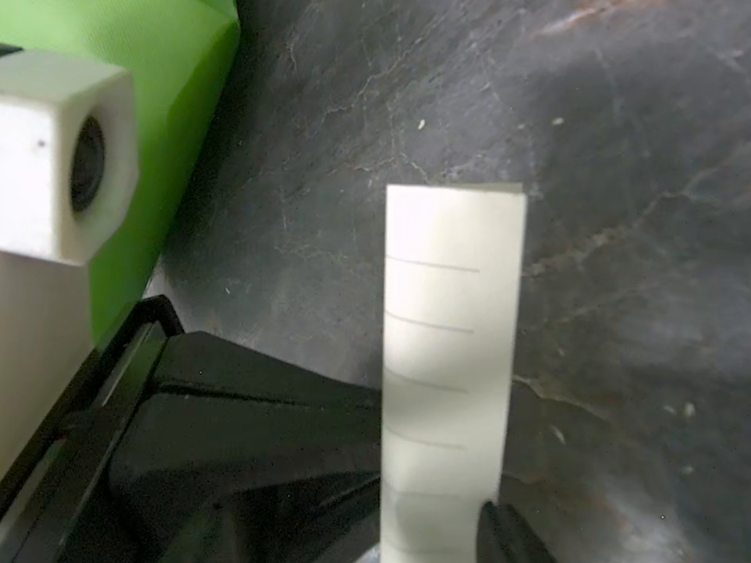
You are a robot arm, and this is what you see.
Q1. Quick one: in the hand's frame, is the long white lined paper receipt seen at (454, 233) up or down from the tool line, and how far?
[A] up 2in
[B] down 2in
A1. [A] up 2in

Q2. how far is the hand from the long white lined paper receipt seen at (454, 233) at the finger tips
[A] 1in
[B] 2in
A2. [B] 2in

